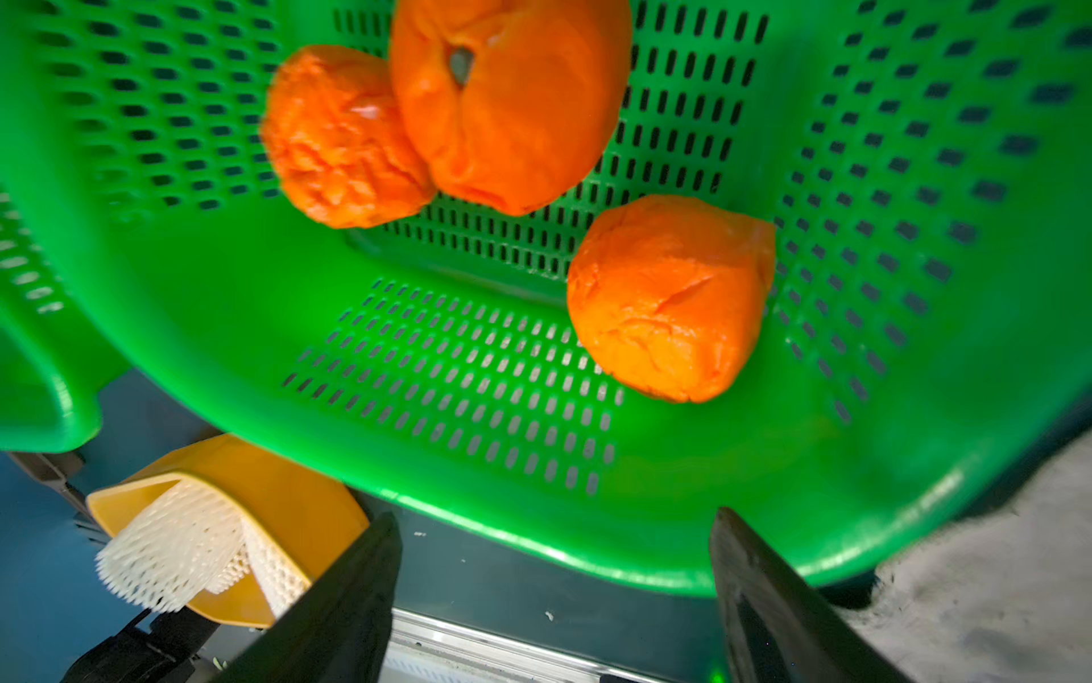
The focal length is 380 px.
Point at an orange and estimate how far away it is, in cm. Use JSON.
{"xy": [673, 264], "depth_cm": 11.1}
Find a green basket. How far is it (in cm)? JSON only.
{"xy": [889, 126], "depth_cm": 9.6}
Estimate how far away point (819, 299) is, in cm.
11.6
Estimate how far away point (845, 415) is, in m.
0.10
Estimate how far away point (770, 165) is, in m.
0.14
